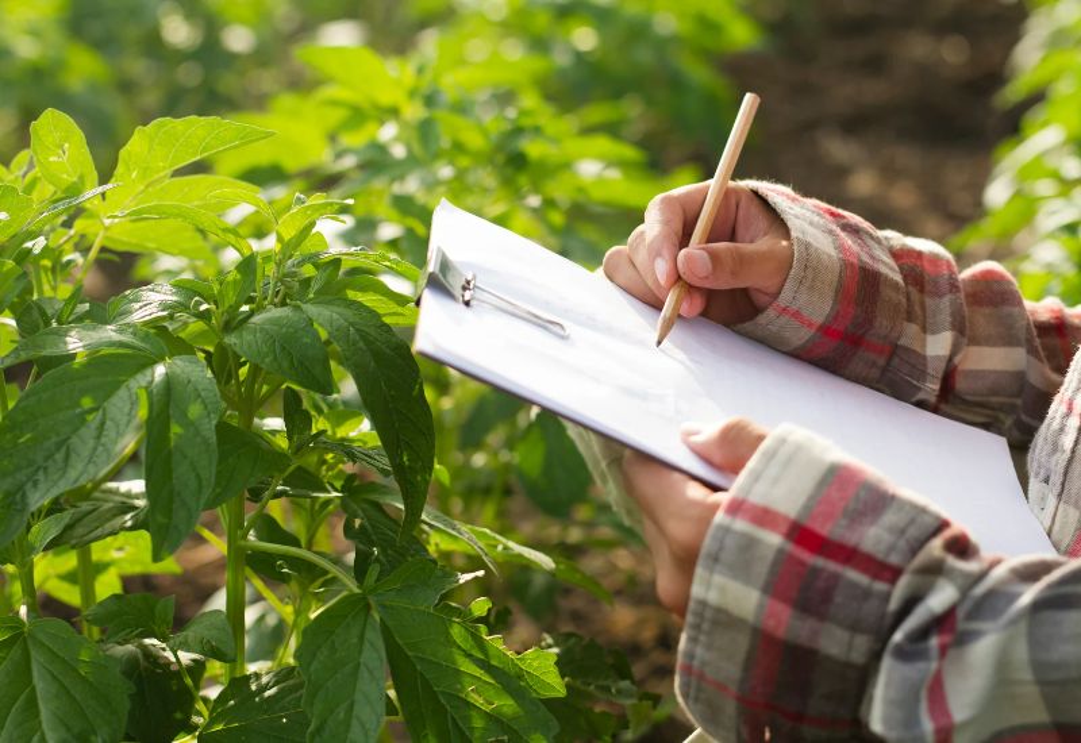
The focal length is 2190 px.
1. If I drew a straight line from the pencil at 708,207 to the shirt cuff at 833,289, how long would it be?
73 millimeters
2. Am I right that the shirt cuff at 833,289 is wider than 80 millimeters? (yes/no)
yes
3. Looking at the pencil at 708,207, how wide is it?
It's about 6 millimeters across.
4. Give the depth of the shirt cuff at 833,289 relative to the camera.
970 millimeters, roughly.
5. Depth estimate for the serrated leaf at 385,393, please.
869 millimeters or so.
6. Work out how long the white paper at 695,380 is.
I make the white paper at 695,380 about 278 millimeters.
